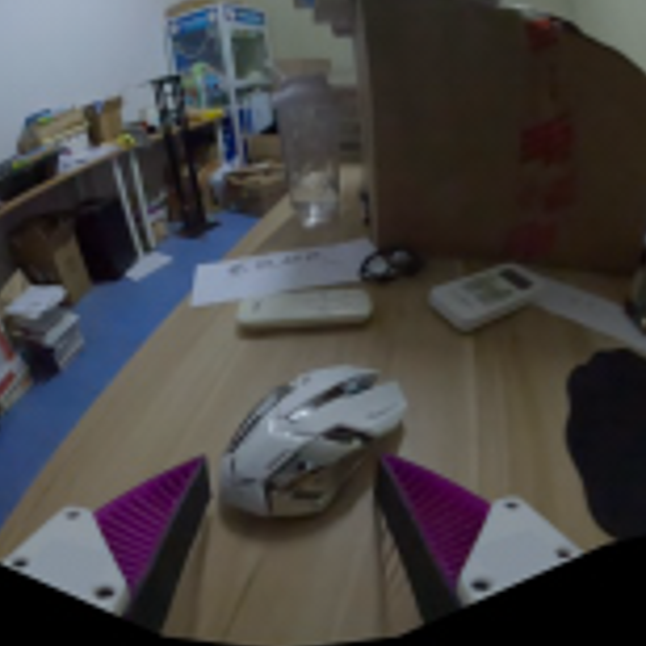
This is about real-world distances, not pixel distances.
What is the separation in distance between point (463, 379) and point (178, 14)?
3.822m

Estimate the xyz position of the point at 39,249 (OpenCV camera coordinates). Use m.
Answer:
(-1.498, -0.396, 1.501)

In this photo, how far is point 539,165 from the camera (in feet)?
1.063

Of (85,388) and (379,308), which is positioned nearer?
(379,308)

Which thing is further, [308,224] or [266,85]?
[266,85]

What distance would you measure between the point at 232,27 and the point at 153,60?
2.638ft

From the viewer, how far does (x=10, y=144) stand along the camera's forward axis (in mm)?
1348

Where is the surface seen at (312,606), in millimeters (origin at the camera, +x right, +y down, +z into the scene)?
(0, 141, 141)

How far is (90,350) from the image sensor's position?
1431 mm

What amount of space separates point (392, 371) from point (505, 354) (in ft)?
0.335

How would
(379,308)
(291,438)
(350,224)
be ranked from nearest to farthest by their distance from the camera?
(291,438)
(379,308)
(350,224)

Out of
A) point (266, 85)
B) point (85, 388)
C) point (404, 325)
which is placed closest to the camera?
point (404, 325)

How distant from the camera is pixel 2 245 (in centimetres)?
143.0

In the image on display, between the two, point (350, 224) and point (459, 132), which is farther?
point (350, 224)

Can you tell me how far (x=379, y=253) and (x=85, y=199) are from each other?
2.424 meters

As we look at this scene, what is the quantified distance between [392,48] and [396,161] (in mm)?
125

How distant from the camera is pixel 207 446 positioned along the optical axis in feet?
0.738

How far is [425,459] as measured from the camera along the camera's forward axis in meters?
0.212

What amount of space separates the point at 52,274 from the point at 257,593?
209.5 cm

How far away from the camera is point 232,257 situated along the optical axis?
0.447 m

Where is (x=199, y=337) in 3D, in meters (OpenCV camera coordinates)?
(-0.112, 0.014, 0.321)

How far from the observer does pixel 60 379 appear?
1.268 metres

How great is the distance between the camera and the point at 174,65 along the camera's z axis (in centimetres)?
261.4
